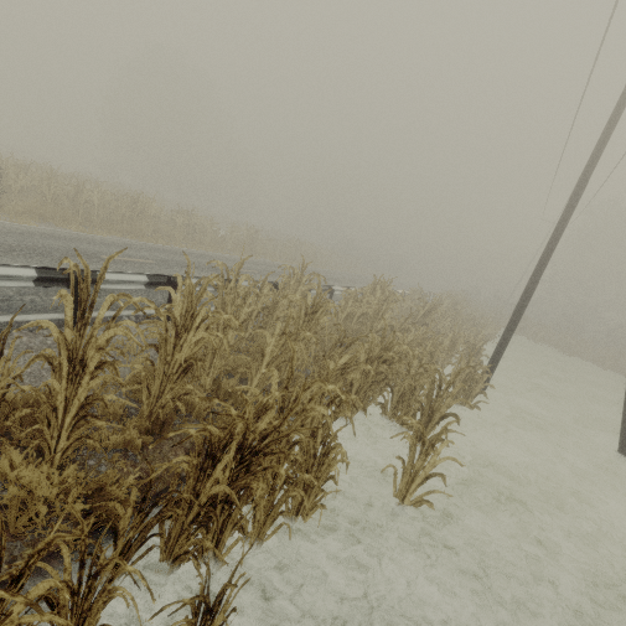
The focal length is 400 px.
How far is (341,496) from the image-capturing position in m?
5.25

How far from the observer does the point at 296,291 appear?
9.90 metres

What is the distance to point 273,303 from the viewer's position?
8.17m

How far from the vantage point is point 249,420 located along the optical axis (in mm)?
3088

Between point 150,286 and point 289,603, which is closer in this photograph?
point 289,603

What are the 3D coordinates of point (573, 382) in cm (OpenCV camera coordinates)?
(1523, 412, 2316)

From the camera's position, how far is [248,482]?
301 centimetres

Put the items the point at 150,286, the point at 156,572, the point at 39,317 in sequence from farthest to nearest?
the point at 150,286, the point at 39,317, the point at 156,572

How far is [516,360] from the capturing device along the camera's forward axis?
80.4 feet

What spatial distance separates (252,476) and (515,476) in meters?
6.80

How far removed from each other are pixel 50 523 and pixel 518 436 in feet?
34.4

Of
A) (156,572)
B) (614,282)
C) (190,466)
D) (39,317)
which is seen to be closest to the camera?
(190,466)

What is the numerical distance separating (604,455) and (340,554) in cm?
1070

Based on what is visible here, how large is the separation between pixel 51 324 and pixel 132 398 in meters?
2.09

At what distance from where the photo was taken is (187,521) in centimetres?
311

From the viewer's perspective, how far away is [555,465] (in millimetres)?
9092

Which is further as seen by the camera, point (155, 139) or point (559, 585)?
point (155, 139)

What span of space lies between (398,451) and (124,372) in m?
4.79

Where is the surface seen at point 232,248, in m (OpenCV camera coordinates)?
(-4.99, -3.91, 24.74)

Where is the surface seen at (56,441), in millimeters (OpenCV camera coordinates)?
(-2242, 1132, 3382)

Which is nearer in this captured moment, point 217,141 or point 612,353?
point 612,353
